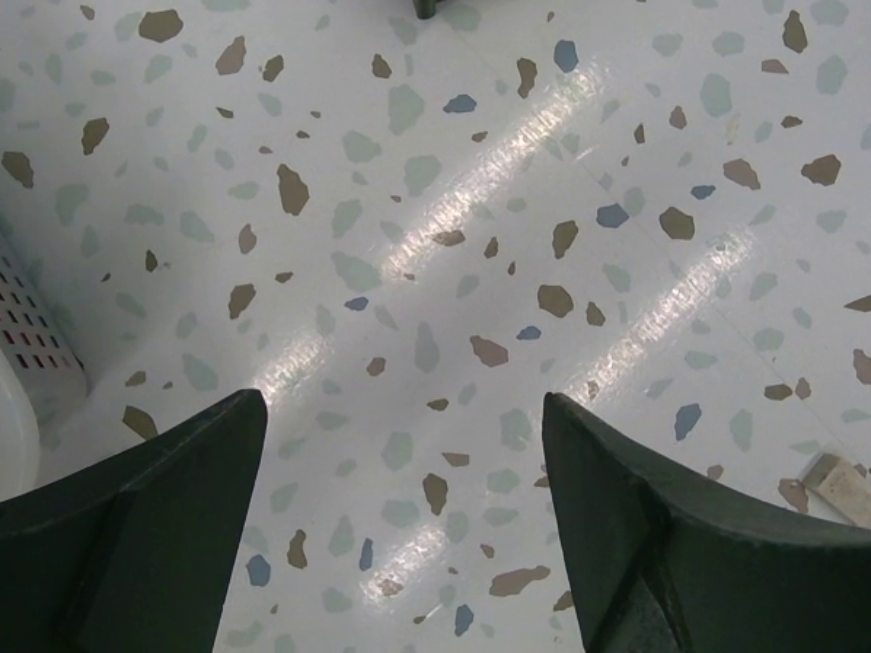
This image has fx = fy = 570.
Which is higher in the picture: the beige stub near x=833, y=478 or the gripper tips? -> the gripper tips
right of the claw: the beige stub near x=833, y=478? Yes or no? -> yes
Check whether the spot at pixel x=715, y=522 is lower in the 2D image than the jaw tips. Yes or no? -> yes
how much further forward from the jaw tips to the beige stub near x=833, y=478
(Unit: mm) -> 36 mm
